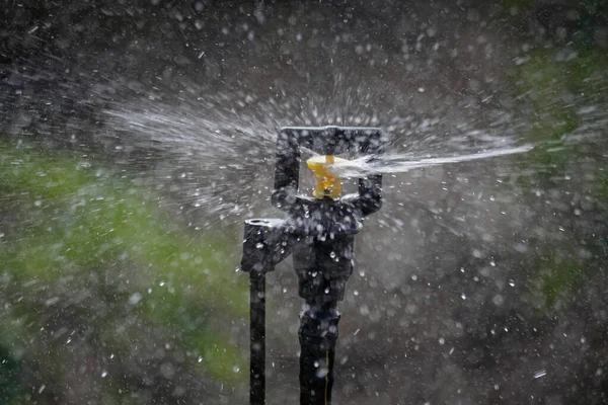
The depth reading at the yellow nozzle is 31.8 cm.
